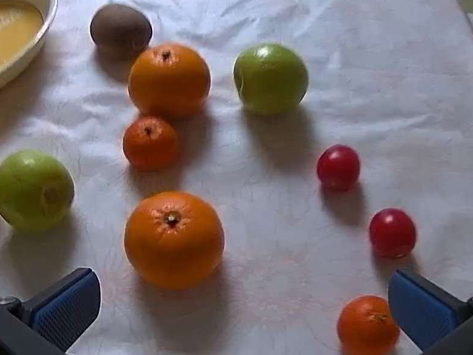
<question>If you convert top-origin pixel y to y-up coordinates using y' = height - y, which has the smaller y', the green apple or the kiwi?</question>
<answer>The green apple</answer>
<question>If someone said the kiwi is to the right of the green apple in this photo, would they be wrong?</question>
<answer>No</answer>
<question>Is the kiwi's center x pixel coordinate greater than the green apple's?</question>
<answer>Yes</answer>
